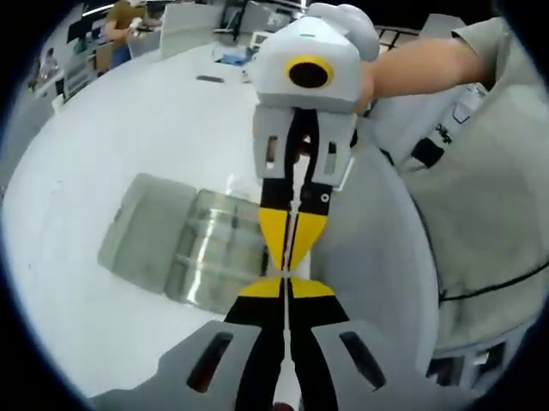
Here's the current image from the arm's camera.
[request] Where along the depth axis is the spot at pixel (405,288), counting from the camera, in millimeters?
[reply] About 192 millimeters.
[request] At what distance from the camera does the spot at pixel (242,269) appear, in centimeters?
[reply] 24.9 centimeters.
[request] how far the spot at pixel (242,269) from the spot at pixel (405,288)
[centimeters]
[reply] 24.2 centimeters
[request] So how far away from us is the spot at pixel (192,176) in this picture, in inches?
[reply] 12.1 inches, roughly.
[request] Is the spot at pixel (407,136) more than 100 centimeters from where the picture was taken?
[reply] yes
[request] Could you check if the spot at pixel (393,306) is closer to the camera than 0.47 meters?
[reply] yes
